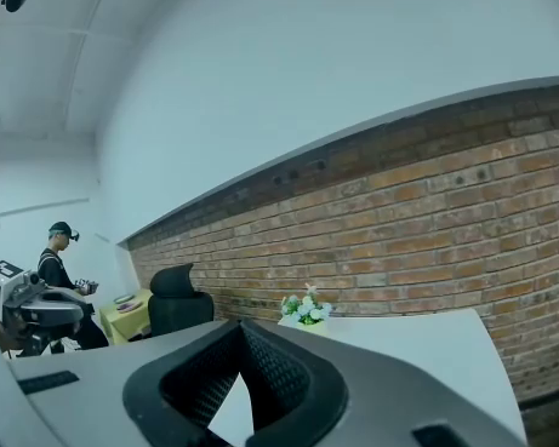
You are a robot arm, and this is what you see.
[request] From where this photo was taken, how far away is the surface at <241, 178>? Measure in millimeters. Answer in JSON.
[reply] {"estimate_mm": 766}
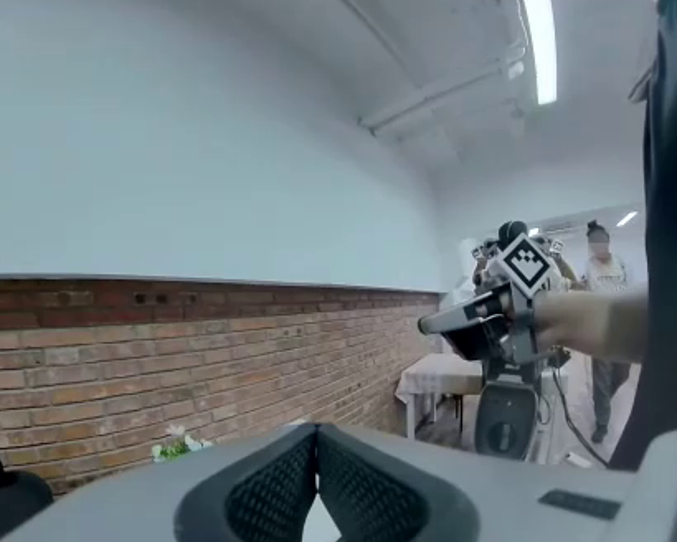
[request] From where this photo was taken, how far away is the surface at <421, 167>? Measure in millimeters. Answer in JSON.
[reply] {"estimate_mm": 3134}
